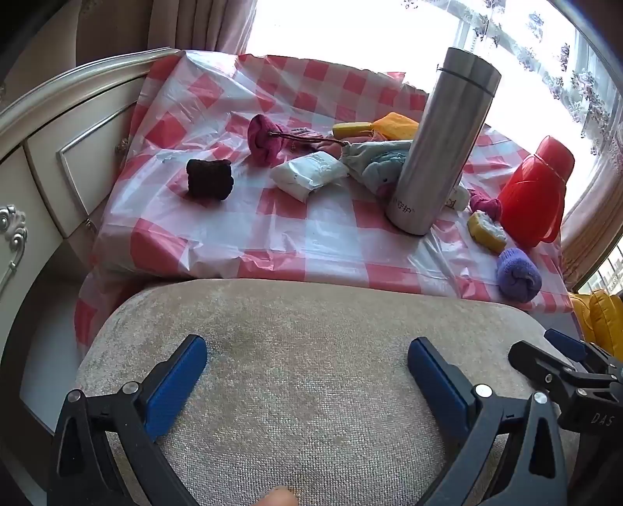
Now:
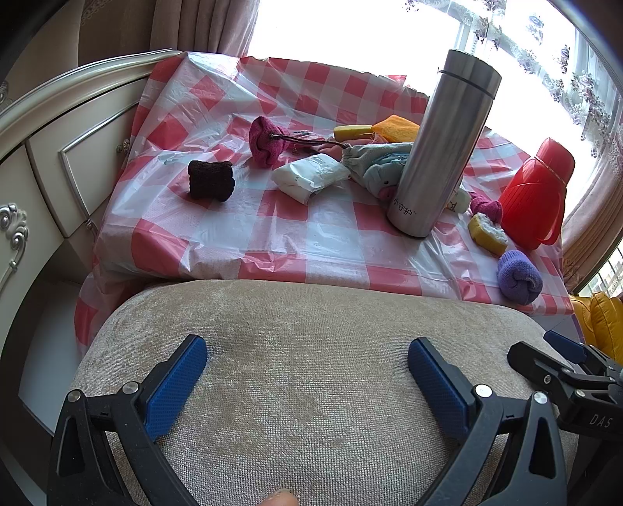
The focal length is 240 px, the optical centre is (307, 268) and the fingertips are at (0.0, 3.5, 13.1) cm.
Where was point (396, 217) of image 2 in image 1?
[395, 215]
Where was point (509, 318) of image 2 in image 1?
[508, 316]
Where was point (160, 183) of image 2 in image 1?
[159, 182]
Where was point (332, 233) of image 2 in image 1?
[331, 231]
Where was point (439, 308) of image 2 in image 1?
[438, 306]
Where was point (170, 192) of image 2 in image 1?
[169, 191]
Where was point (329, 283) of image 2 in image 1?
[328, 282]
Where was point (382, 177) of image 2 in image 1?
[381, 175]
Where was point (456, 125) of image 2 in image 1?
[455, 123]
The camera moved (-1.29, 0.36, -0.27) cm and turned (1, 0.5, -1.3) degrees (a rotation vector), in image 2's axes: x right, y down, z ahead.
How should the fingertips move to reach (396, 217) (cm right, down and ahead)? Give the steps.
Match in image 1: (395, 215)
Lens distortion: small
Without the rotation = (395, 215) rotated by (-1, -0.5, 1.3) degrees = (393, 222)
Parallax in y = 222 - 217 = 5 px, too small to triangulate
Depth: about 26.1 cm
Right of the camera: about 10.3 cm
Down from the camera: about -5.9 cm
From the fingertips = (right, down, depth) - fingertips = (10.3, -5.9, 26.1) - (0.0, 3.5, 13.1) = (10.3, -9.4, 13.0) cm
Between the fingers? no
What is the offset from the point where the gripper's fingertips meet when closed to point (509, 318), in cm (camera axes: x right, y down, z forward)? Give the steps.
Match in image 1: (508, 316)
Lens distortion: too large to triangulate
Depth: about 14.6 cm
Right of the camera: about 17.0 cm
Down from the camera: about 4.2 cm
From the fingertips = (right, down, depth) - fingertips = (17.0, 4.2, 14.6) - (0.0, 3.5, 13.1) = (17.0, 0.7, 1.5) cm
Between the fingers? no
